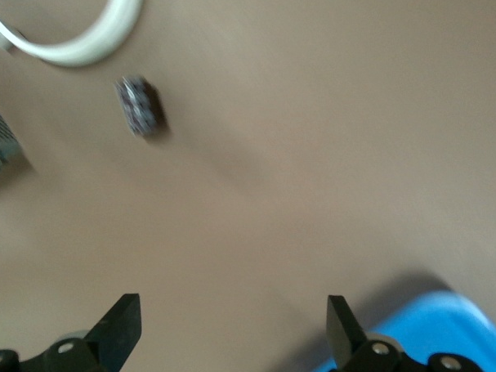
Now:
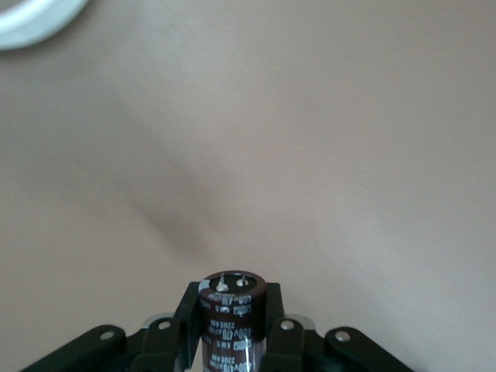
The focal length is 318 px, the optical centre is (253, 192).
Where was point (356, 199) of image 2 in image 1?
[352, 134]
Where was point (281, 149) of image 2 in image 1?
[286, 103]
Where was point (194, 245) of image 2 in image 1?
[229, 186]
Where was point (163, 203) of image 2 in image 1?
[204, 156]
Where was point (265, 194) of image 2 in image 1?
[278, 140]
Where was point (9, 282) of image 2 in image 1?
[108, 225]
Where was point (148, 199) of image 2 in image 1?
[193, 154]
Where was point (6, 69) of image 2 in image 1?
[91, 76]
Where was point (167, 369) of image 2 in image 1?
on the gripper
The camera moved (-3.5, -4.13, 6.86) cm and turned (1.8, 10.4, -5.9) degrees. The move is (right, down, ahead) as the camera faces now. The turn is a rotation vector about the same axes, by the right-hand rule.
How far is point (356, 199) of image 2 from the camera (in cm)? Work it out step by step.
Same point in image 1: (352, 134)
Lens distortion: small
Without the rotation = (352, 134) rotated by (-1.8, -10.4, 5.9) degrees = (296, 153)
Parallax in x = 296 − 356 = -60 px
Pixels from centre = 296 − 253 = 43 px
Depth = (focal length × move right − pixels from centre × move ahead) / parallax = (318 × (-3.5) − 43 × 6.86) / (-60) = (-1113 − 294.98) / (-60) = -1407.98 / (-60) = 23.5 cm
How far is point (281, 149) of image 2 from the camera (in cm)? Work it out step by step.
Same point in image 1: (286, 103)
Lens distortion: small
Without the rotation = (286, 103) rotated by (-1.8, -10.4, 5.9) degrees = (237, 115)
Parallax in x = 237 − 281 = -44 px
Pixels from centre = 237 − 253 = -16 px
Depth = (focal length × move right − pixels from centre × move ahead) / parallax = (318 × (-3.5) − (-16) × 6.86) / (-44) = (-1113 − (-109.76)) / (-44) = -1003.24 / (-44) = 22.8 cm
